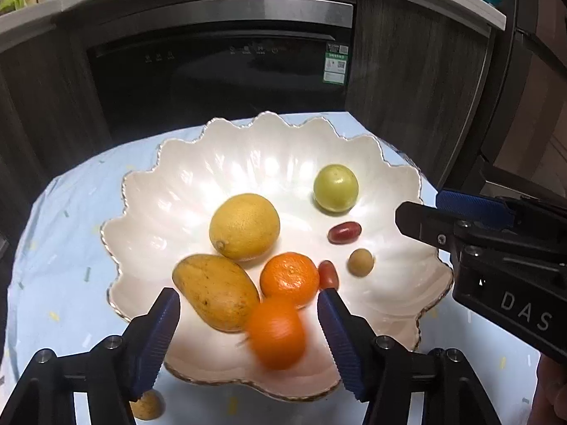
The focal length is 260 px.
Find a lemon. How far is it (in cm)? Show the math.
Position in the image: (244, 227)
Endpoints: (229, 259), (261, 195)
Apparent size = sqrt((261 - 229)^2 + (259 - 195)^2) = 72 px
Actual size: about 5.8 cm
Distance = focal length * actual size / apparent size = 260 * 5.8 / 72 = 20.9 cm
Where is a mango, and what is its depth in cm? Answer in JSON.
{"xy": [215, 292], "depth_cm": 16.9}
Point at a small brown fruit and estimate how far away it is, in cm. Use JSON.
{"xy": [361, 262], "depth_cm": 20.1}
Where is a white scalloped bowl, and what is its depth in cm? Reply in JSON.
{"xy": [151, 230], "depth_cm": 21.6}
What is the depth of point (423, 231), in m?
0.106
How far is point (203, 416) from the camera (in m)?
0.146
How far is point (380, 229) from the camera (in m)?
0.230
